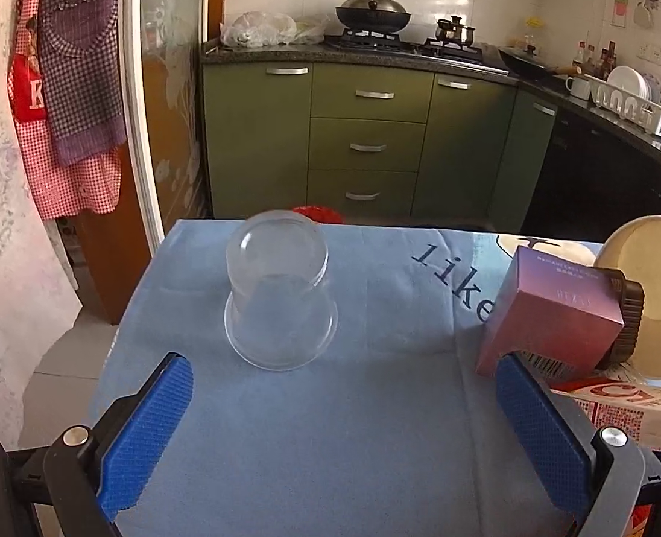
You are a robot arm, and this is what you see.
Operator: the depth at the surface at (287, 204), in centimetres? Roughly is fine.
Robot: ~150 cm
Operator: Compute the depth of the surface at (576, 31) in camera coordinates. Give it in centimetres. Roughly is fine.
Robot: ~126 cm
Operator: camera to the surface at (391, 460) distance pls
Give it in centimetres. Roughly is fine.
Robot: ~18 cm
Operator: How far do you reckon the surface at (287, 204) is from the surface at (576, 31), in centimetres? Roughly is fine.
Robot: ~169 cm
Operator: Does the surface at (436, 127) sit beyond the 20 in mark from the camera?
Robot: yes
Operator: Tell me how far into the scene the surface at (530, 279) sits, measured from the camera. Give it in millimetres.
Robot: ~195 mm
